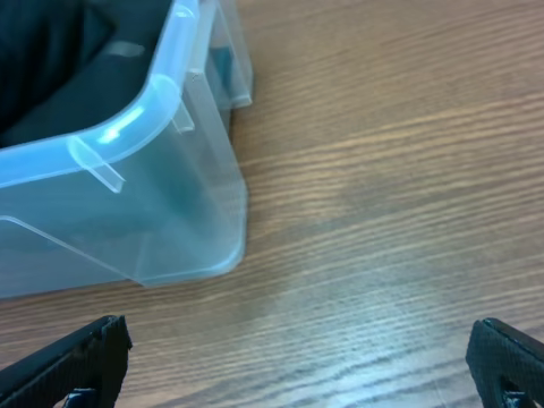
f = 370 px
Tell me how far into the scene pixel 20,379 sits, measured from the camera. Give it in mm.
64 millimeters.
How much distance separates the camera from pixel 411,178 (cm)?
25 centimeters.
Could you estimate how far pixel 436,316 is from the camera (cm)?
19 centimeters.
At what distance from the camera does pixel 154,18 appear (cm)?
25 centimeters.
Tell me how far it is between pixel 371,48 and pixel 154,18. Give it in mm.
199 millimeters.
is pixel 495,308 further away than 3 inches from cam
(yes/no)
Yes.
